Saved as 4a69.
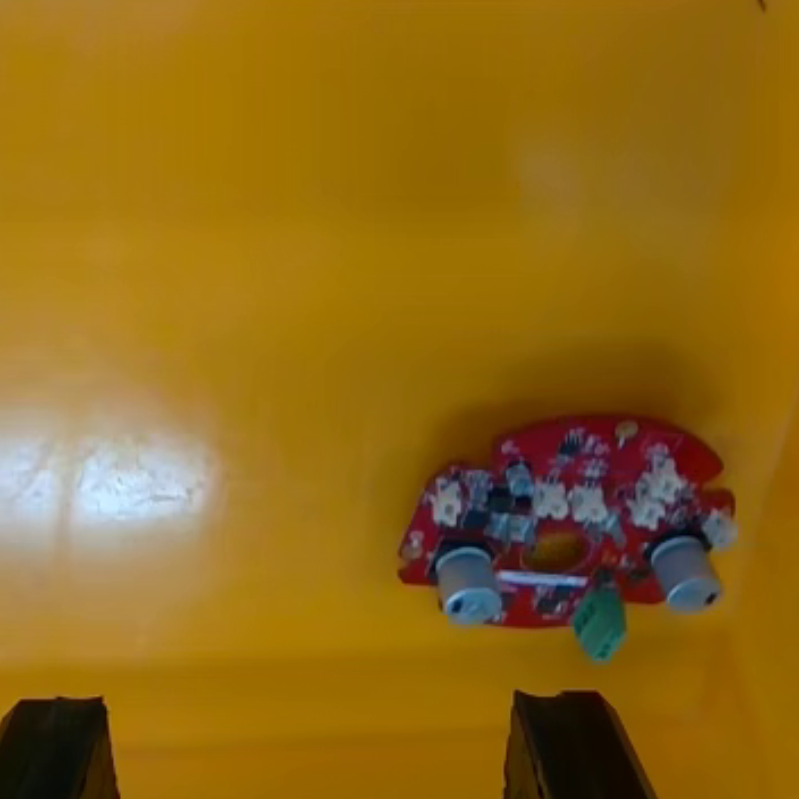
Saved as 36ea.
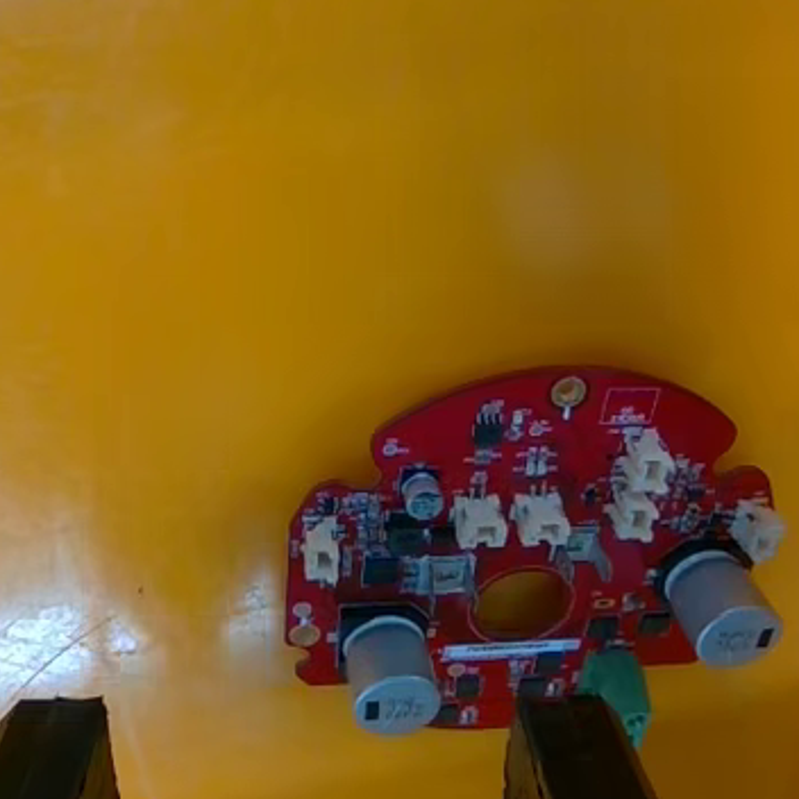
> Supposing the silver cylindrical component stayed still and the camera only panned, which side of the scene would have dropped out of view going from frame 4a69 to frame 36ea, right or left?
left
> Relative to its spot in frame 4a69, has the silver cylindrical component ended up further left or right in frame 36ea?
left
